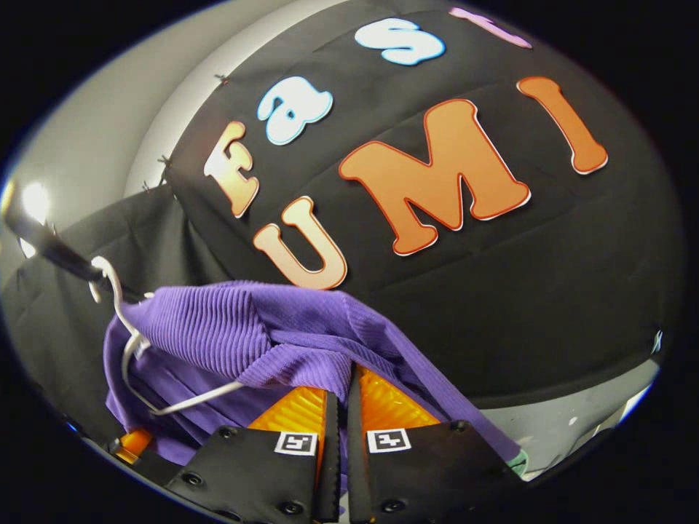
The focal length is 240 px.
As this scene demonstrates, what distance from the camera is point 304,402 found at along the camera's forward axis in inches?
3.72

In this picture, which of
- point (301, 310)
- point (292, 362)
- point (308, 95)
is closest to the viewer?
point (292, 362)

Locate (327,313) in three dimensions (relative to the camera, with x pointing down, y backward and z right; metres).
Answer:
(0.039, -0.152, -0.015)

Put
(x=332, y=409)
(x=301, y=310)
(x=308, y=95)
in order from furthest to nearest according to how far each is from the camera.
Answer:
(x=308, y=95) > (x=301, y=310) > (x=332, y=409)

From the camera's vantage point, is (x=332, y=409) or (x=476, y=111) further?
(x=476, y=111)

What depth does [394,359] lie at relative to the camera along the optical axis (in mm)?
161

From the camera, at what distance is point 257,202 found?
70.4cm

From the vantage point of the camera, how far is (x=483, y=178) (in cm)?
44.1

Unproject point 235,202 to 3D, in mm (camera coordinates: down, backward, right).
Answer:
(-245, -739, -405)

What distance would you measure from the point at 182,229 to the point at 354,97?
97.7 cm

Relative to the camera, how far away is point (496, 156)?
0.40 metres

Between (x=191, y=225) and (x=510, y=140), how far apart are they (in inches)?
50.75

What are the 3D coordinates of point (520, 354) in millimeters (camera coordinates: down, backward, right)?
(370, -609, 623)

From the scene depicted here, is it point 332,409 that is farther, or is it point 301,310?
point 301,310

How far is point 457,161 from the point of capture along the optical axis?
44.8cm

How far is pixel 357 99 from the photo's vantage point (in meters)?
0.47

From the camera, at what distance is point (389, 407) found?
0.09 metres

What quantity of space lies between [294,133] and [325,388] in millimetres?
697

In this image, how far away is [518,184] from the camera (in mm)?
410

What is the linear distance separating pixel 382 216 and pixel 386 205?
0.112 feet

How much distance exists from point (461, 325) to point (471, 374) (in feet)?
1.06

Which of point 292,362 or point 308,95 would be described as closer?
point 292,362

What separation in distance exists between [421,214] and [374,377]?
495 mm
